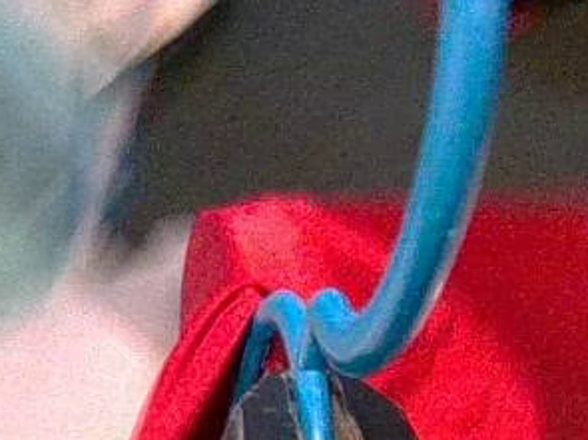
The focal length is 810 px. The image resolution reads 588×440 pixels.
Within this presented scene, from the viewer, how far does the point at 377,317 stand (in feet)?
0.261

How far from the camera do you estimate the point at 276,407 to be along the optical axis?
90 millimetres

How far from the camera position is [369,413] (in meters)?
0.088

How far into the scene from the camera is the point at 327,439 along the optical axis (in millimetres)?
85
